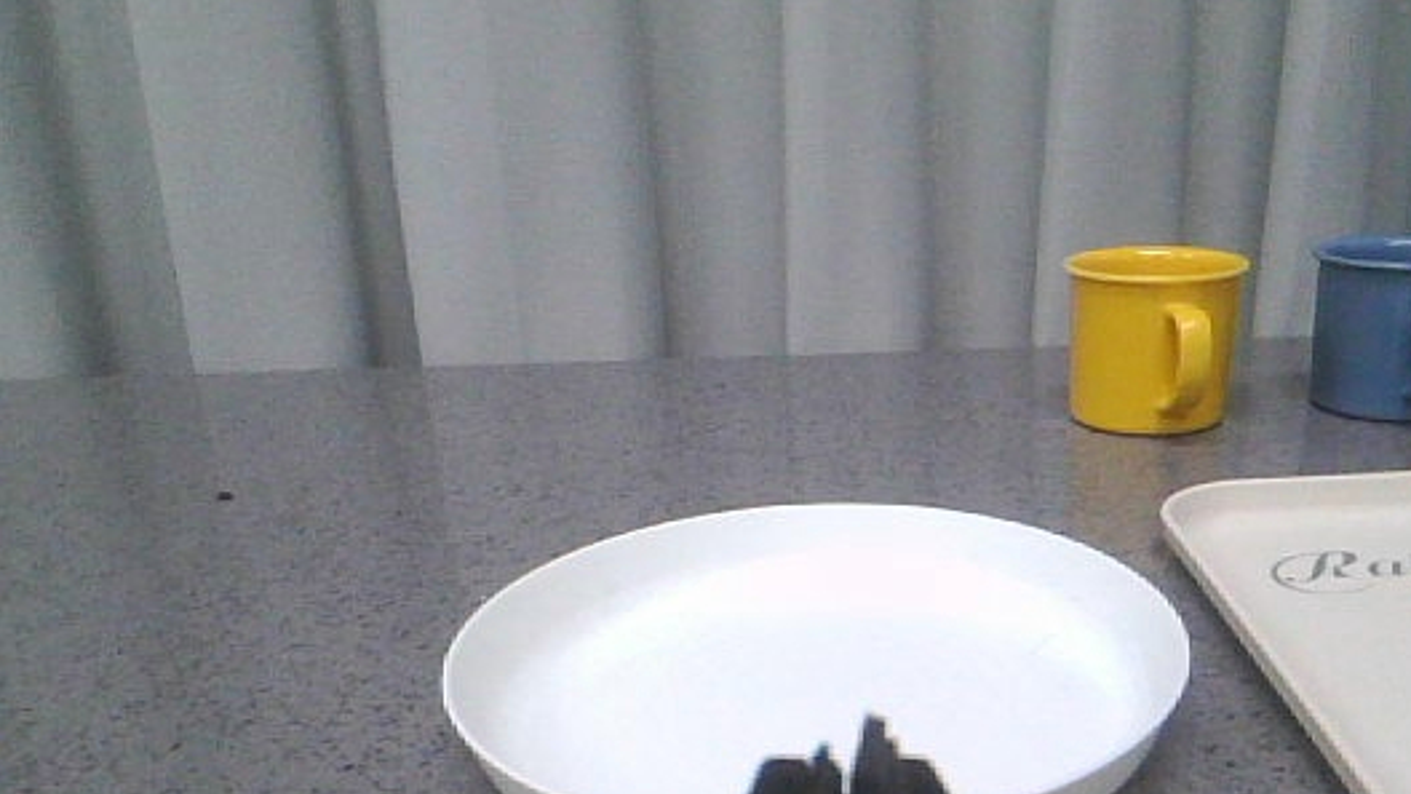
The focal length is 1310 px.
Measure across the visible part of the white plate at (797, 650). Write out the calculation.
Actual size ≈ 17.6 cm
Edges: (444, 713), (1190, 658)
Apparent size = √((1190 - 444)² + (713 - 658)²) = 748 px
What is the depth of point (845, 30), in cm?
65.1
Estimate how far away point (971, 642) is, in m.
0.369
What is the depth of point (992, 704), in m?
0.332
